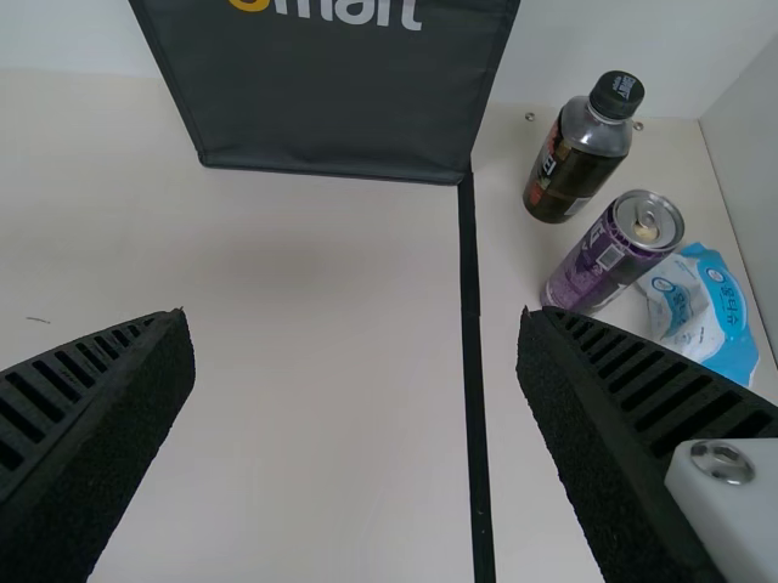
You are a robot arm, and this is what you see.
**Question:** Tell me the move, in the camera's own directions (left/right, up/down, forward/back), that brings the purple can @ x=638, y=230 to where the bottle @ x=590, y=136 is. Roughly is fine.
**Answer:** left by 1 centimeter, up by 9 centimeters, forward by 7 centimeters

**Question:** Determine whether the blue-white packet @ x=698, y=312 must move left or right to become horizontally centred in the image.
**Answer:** left

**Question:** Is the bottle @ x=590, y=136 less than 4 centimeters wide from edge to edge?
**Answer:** nope

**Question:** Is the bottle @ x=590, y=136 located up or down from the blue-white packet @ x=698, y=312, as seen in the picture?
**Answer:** up

